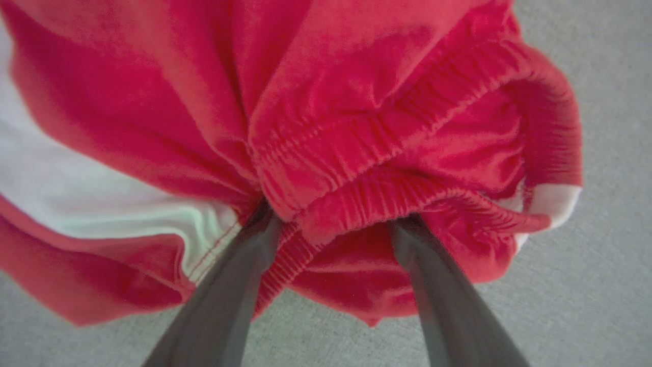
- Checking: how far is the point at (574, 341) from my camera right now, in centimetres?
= 13.7
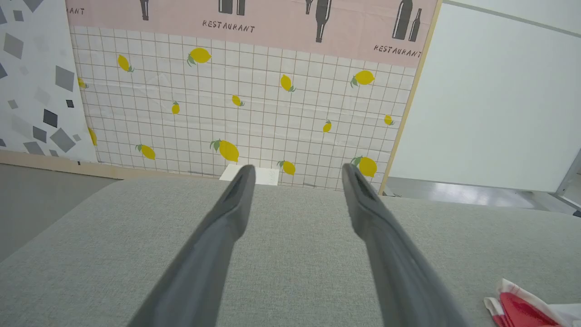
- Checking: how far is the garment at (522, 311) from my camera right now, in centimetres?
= 22.3
